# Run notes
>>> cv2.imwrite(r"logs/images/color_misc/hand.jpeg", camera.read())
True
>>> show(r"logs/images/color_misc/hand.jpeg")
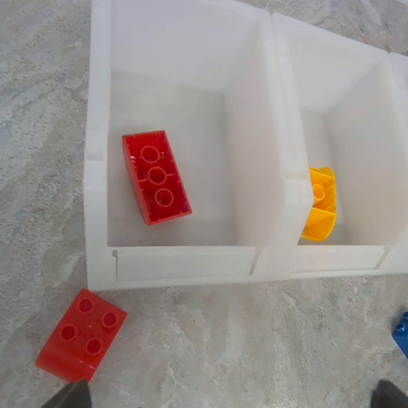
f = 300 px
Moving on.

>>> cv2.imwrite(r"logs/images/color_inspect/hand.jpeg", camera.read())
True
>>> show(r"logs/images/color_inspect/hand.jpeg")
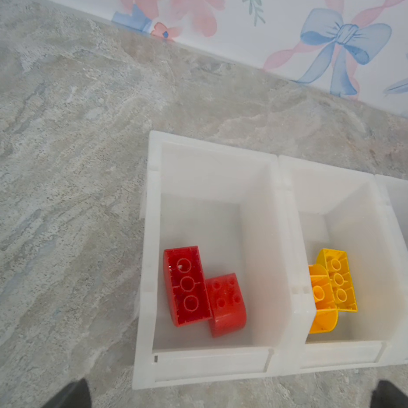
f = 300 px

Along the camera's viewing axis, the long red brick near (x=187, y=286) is 26.7 cm out.
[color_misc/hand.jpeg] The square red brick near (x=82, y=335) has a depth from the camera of 17.3 cm.
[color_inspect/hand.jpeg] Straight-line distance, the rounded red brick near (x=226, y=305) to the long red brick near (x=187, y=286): 3.8 cm.
